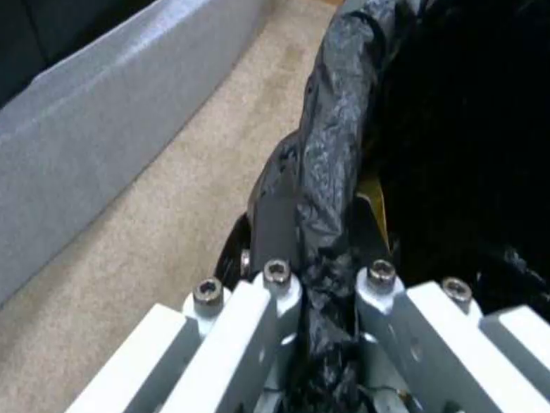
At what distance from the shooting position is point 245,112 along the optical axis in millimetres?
683

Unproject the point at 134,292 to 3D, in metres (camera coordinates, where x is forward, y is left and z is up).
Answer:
(0.480, 0.195, -0.090)

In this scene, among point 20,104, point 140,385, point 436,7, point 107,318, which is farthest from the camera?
point 107,318

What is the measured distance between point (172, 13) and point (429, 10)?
1.492 ft

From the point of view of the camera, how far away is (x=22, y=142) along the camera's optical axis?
14.84 inches

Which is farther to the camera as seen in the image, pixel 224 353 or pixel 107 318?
pixel 107 318

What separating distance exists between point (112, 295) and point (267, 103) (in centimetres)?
39.7

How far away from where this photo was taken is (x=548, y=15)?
155mm

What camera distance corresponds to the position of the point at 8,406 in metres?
0.399

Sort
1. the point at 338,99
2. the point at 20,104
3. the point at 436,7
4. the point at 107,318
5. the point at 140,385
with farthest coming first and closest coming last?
the point at 107,318 > the point at 20,104 > the point at 436,7 > the point at 338,99 > the point at 140,385

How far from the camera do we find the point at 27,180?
401mm

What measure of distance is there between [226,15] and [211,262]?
0.339 m

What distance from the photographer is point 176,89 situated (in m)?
0.568

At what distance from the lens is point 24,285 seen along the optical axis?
1.532ft

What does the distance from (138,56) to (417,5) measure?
42.6cm

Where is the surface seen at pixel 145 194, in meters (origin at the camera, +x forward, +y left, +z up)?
(0.564, 0.213, 0.015)

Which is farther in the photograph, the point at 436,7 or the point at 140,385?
the point at 436,7

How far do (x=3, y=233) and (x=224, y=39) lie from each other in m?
0.421

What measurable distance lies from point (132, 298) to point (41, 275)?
13.0 cm

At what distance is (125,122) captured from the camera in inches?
19.56

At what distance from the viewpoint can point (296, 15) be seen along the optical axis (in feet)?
2.893

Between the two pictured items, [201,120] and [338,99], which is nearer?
[338,99]

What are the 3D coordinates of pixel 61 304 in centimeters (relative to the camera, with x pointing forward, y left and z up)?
(46.1, 28.6, -9.8)
